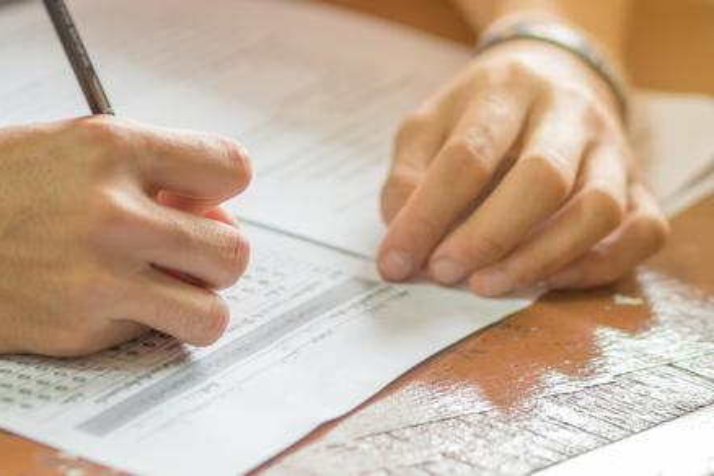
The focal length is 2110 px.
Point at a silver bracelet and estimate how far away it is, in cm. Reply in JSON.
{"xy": [564, 43], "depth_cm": 87.9}
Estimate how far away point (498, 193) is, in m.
0.78
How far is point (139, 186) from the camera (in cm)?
70.0
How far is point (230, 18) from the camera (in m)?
1.06
